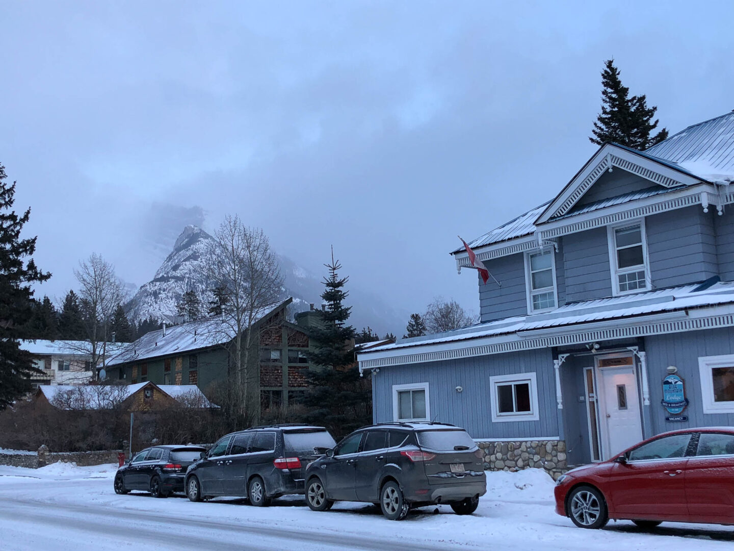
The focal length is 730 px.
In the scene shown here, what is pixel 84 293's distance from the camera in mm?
58094

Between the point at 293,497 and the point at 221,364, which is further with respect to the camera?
the point at 221,364

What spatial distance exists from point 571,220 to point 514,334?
148 inches

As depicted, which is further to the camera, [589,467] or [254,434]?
[254,434]

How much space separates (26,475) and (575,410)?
25011mm

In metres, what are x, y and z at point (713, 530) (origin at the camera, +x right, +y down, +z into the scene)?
(5.18, 3.81, 10.90)

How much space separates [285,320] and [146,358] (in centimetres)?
1402

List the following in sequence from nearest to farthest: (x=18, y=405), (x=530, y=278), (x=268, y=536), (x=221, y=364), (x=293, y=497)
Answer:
(x=268, y=536) < (x=293, y=497) < (x=530, y=278) < (x=18, y=405) < (x=221, y=364)

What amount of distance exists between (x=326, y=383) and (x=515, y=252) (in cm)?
1609

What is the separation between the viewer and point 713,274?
1744 cm

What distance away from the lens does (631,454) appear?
1112 centimetres

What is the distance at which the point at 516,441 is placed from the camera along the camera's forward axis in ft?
60.8

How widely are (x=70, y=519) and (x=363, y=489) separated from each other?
19.5 ft

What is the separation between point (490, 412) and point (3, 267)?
2999 centimetres

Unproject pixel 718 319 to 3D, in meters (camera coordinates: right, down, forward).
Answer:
(6.89, 0.86, 14.28)

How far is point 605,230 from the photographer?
63.7 ft

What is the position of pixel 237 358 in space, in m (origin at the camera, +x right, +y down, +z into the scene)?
(-7.81, 4.98, 43.88)

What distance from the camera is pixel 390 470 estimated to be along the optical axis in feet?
42.6

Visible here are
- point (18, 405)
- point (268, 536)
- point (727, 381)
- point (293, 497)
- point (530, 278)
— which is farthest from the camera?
point (18, 405)

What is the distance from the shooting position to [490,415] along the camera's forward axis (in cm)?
1930

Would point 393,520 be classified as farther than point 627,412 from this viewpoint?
No

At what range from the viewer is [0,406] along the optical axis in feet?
123

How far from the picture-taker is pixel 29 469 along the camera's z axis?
34469mm
